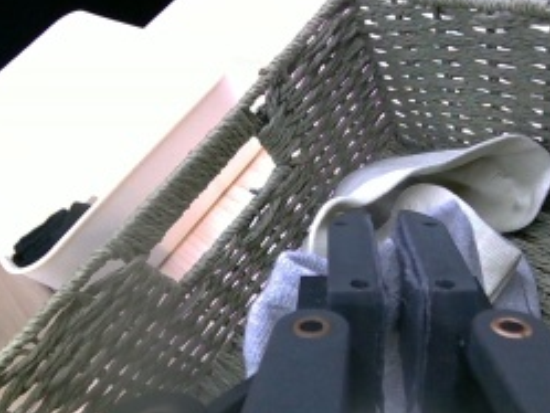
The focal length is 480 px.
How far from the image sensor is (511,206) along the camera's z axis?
25.3cm

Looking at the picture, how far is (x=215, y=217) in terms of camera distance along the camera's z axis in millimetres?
366

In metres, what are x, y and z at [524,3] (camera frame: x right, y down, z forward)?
(0.101, -0.082, 0.183)

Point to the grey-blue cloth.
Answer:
(281, 292)

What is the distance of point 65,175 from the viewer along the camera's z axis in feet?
1.59

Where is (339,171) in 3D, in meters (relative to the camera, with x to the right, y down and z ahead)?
(0.041, -0.022, 0.296)

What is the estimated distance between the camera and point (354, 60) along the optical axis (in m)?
0.27

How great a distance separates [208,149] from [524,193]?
0.17 metres

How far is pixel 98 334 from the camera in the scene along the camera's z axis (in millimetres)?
226

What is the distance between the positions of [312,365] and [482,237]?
17.2 centimetres

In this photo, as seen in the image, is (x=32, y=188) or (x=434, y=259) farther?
(x=32, y=188)

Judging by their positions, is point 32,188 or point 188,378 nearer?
point 188,378

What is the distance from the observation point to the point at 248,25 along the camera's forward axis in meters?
0.52

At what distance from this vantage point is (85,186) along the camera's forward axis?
0.46 m

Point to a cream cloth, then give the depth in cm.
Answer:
[506, 177], 25.2 cm

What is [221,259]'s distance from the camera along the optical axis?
258mm

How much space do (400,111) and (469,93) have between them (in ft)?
0.20

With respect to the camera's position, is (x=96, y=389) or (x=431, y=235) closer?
(x=431, y=235)

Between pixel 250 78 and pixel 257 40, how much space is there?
0.06 meters
